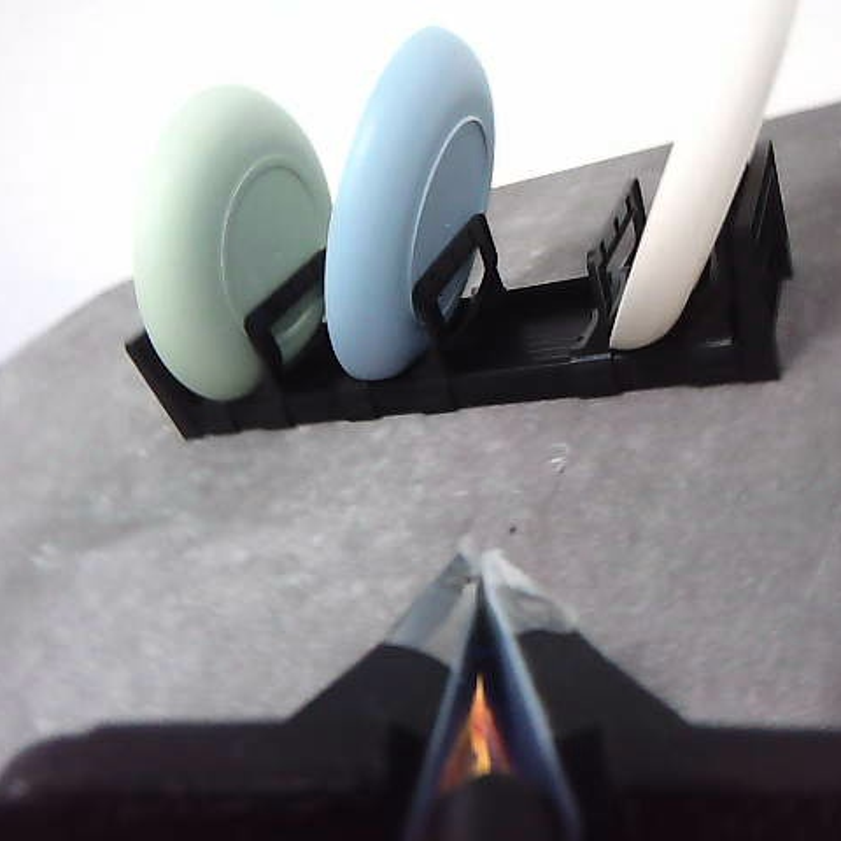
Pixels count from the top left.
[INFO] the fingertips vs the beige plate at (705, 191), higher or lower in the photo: lower
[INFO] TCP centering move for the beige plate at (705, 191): right 8.8 centimetres, then up 4.3 centimetres
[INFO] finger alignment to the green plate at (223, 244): left 14.4 centimetres, then up 0.2 centimetres
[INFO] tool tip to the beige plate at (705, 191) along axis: 20.6 centimetres
